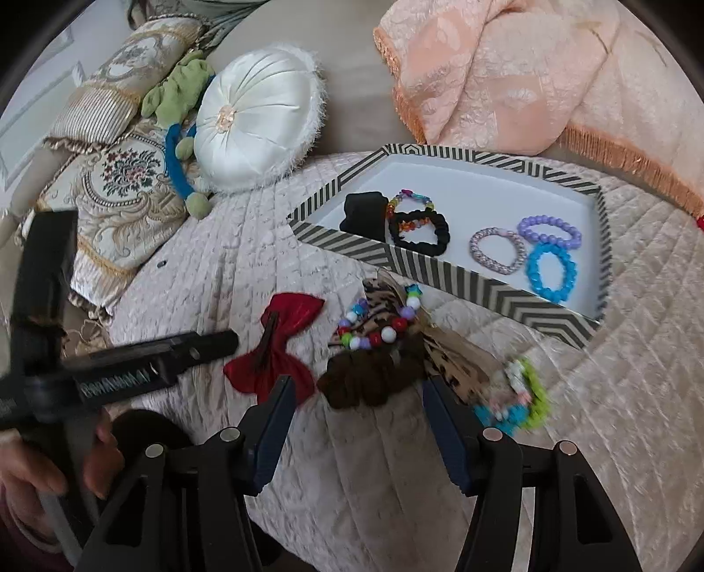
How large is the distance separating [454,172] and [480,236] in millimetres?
158

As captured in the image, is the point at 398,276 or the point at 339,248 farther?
the point at 339,248

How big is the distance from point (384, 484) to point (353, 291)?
16.4 centimetres

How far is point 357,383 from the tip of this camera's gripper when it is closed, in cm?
2.5

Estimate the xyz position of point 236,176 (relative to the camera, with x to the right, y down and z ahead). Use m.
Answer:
(-0.256, -0.294, 0.495)

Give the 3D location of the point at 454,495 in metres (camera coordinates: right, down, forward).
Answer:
(0.058, 0.106, 0.123)

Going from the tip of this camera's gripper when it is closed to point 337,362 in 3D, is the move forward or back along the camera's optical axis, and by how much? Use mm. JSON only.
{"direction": "forward", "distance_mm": 39}

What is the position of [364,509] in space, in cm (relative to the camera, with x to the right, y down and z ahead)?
(0.6, 12.1, 13.5)

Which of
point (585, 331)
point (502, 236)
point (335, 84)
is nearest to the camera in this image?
point (585, 331)

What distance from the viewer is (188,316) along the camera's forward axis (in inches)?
11.94

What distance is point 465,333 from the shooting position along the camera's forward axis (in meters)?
0.190

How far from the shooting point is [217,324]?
27.4 centimetres

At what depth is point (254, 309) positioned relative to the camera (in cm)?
27.1

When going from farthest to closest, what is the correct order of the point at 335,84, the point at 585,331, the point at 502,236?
1. the point at 335,84
2. the point at 502,236
3. the point at 585,331

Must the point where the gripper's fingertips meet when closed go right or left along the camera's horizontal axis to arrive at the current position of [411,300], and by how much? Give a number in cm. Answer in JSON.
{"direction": "right", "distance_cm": 3.7}

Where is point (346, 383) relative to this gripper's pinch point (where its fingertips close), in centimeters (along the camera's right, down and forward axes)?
(-0.6, 0.5, 2.5)

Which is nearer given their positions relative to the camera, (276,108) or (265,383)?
(265,383)

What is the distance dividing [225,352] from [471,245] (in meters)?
0.223

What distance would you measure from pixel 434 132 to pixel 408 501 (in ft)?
1.727

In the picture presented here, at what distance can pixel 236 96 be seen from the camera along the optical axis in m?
0.406

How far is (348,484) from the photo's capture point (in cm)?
14.7

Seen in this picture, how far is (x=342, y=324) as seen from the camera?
210mm

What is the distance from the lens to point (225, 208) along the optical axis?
512 mm

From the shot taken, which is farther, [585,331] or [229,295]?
[229,295]

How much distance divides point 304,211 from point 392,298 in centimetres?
19.1

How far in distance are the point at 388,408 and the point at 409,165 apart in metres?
0.367

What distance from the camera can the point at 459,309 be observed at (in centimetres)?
20.4
